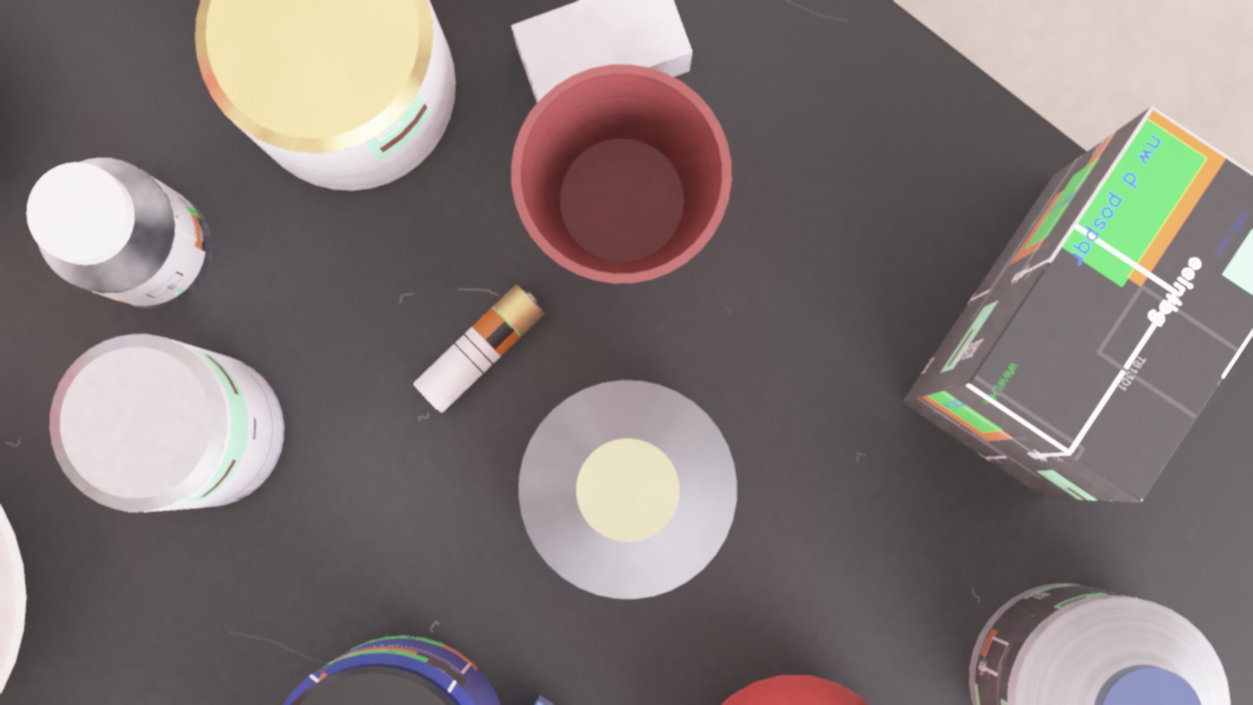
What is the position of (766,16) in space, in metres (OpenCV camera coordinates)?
(0.050, -0.119, 0.891)

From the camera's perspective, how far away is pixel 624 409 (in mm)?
768

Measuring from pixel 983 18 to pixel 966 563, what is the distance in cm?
86.4

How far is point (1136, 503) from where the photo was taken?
883 mm

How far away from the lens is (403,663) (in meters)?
0.789

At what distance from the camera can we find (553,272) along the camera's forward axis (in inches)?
34.91

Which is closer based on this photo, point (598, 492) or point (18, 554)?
point (598, 492)

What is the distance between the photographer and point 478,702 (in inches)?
31.58

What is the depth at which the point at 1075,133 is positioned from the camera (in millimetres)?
1681

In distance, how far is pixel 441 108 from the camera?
852mm

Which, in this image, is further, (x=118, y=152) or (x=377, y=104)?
(x=118, y=152)

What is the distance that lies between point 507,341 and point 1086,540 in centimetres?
21.4

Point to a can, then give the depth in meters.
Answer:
(163, 425), 0.750 meters

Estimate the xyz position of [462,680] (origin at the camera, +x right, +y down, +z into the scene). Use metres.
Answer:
(-0.053, 0.105, 0.809)

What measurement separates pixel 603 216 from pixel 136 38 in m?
0.177

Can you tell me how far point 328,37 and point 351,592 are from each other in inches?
8.17

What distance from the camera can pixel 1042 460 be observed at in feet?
2.547
